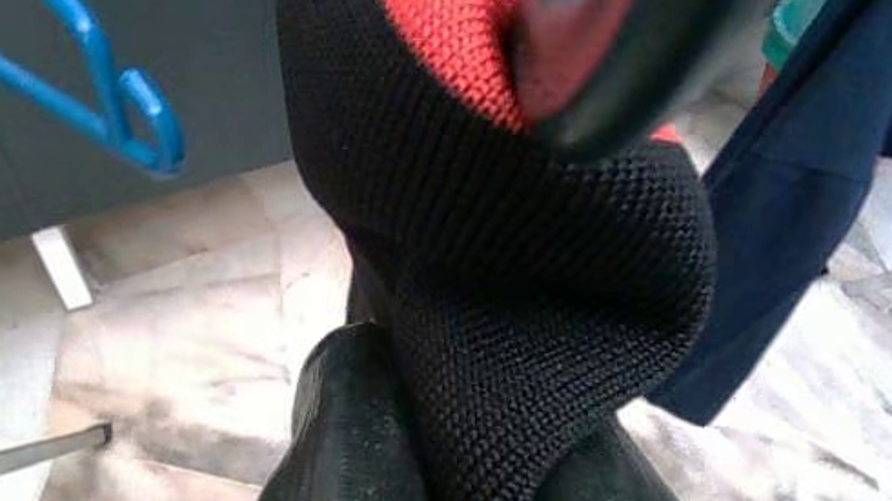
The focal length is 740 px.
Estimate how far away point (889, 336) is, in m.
1.00
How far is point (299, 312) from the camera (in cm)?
102.0
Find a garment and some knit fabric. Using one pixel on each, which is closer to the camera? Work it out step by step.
Garment: pixel (787, 183), depth ≈ 36.6 cm
Knit fabric: pixel (543, 277), depth ≈ 6.2 cm
Compare the depths: 6.2 < 36.6
Closer: knit fabric
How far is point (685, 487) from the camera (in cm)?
85.2
